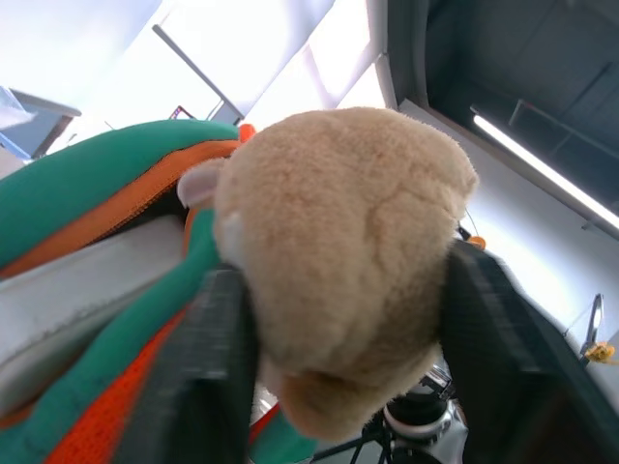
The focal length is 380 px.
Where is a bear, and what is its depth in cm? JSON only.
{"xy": [338, 262], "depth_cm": 7.4}
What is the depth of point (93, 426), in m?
0.081
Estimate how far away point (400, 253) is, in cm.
7.5
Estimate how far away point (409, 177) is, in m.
0.084
